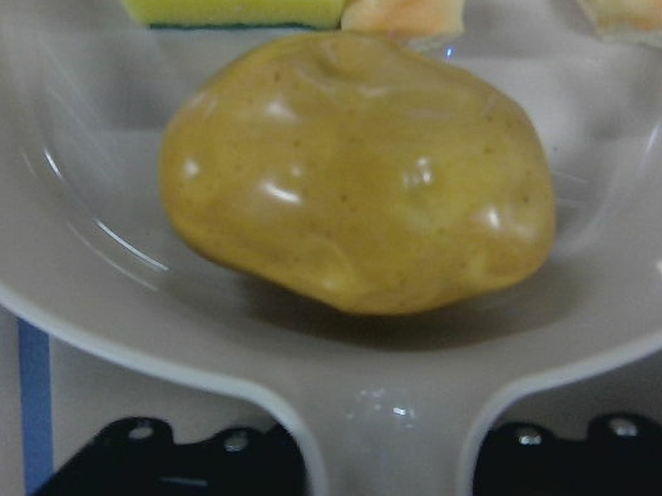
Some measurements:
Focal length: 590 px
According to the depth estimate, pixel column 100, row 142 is 177 millimetres from the camera.
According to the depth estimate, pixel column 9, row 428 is 191 millimetres from the camera.
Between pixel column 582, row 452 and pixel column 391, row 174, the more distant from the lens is pixel column 391, row 174.
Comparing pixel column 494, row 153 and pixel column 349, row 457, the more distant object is pixel column 494, row 153.
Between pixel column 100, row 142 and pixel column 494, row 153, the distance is 117 millimetres.
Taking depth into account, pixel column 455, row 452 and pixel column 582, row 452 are 22 millimetres apart.
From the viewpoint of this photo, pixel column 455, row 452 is 108 millimetres away.
